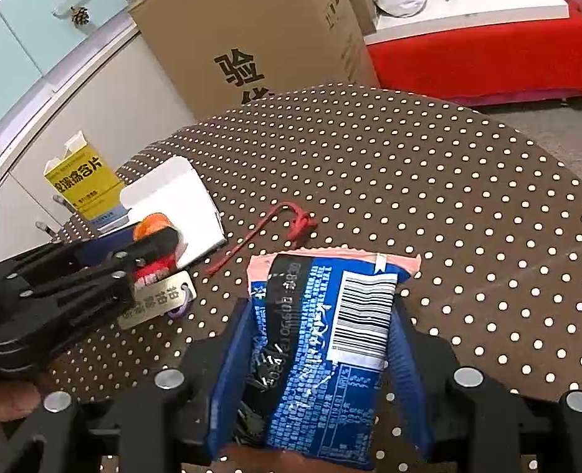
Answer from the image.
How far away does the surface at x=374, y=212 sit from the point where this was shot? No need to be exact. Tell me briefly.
The depth is 0.22 m.
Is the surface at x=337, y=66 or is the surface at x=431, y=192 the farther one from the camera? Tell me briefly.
The surface at x=337, y=66, I'd say.
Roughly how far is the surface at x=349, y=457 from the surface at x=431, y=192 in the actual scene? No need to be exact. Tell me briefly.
0.16 m
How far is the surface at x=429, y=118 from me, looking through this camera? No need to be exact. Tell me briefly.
Maybe 0.25 m.
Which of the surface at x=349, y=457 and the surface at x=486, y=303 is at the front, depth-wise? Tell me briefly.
The surface at x=349, y=457 sits closer.
